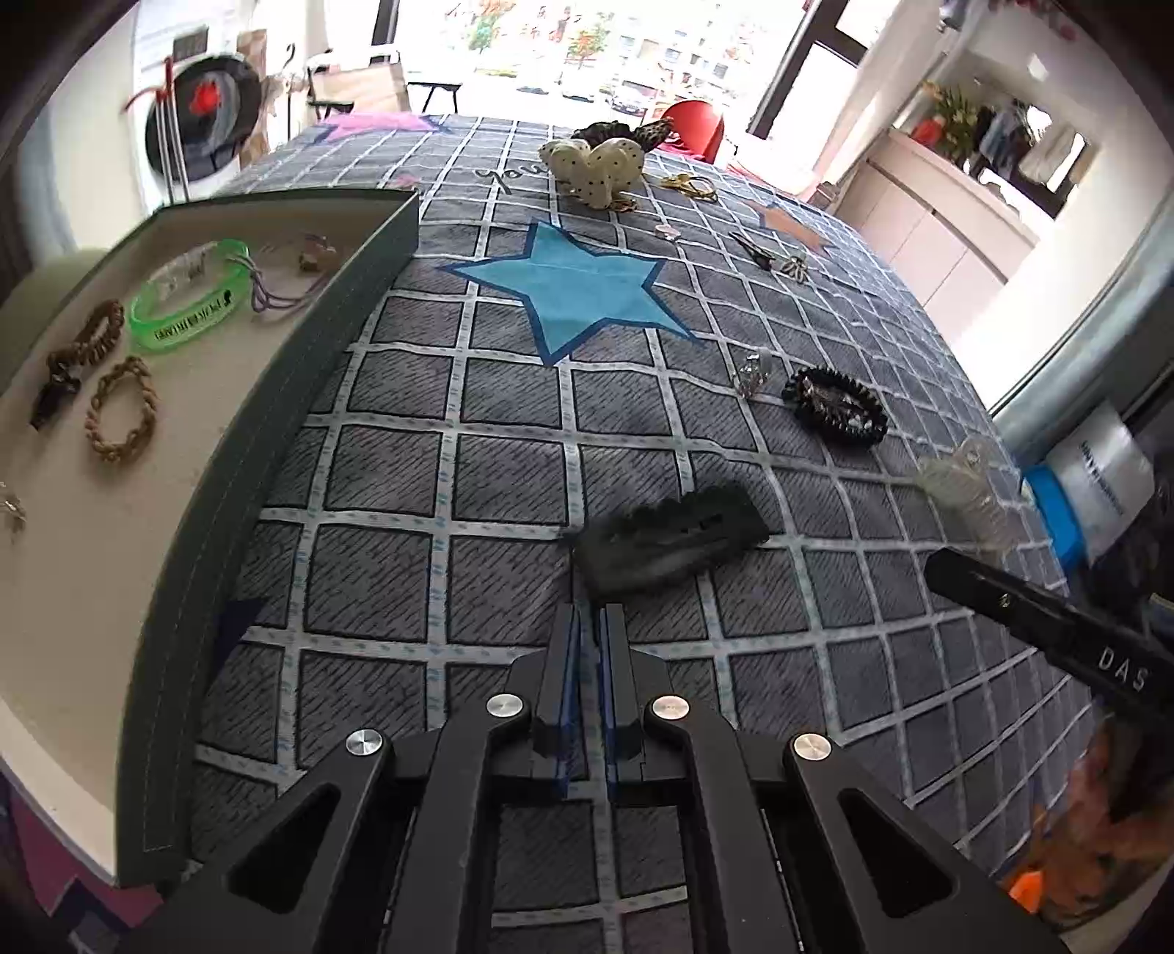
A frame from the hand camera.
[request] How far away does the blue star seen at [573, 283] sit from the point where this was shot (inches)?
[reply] 8.6 in
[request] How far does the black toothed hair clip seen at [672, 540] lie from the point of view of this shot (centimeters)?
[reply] 15.0 cm
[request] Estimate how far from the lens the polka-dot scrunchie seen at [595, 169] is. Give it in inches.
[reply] 9.9 in
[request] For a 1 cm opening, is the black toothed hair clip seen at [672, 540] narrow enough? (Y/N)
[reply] N
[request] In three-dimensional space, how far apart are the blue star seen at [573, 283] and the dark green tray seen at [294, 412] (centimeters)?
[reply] 15.3 cm
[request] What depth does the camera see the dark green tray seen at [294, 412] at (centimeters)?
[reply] 12.8 cm
